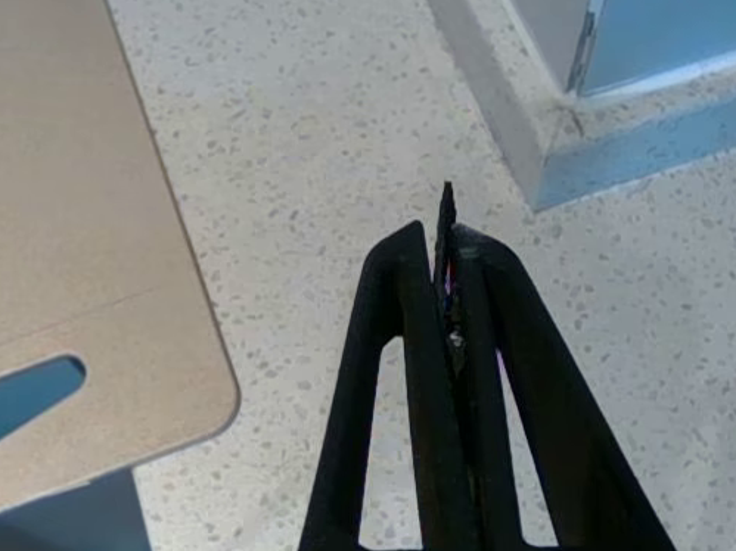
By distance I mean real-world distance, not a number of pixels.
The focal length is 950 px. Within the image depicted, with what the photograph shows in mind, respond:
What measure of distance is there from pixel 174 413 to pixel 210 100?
0.445 ft

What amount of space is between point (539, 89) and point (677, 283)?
89 millimetres

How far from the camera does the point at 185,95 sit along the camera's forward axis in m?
0.396

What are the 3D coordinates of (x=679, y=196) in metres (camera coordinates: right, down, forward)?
(0.121, -0.031, 0.372)

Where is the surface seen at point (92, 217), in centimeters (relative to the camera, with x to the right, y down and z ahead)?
(-10.7, -2.3, 36.7)

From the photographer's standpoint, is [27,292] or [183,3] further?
[183,3]

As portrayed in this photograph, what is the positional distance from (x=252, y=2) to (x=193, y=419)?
19.1 centimetres

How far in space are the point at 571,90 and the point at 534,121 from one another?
0.018 meters

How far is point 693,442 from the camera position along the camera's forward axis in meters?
0.328

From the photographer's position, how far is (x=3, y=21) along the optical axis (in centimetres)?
40.7

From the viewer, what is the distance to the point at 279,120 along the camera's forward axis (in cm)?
39.0

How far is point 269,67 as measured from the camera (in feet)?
1.318

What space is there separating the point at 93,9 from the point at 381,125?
138 millimetres

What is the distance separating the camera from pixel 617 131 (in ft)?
1.143

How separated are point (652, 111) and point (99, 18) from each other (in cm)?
23.4

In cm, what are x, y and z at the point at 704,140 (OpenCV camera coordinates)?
(13.1, -5.3, 37.1)

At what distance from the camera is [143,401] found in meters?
0.335

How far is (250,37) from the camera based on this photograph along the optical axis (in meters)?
0.409

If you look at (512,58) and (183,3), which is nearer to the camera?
(512,58)

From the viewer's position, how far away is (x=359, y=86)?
39.6cm
